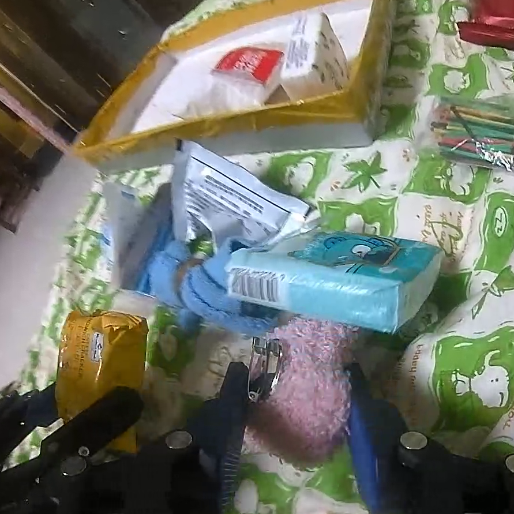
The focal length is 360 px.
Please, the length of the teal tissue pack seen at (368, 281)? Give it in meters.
Around 0.076 m
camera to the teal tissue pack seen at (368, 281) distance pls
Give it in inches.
Around 4.4 in
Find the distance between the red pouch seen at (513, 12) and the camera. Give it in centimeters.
Around 16.2 cm
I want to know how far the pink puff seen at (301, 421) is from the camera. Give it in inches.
Around 4.2 in
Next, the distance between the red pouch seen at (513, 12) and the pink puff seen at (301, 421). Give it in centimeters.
Around 29.1 cm
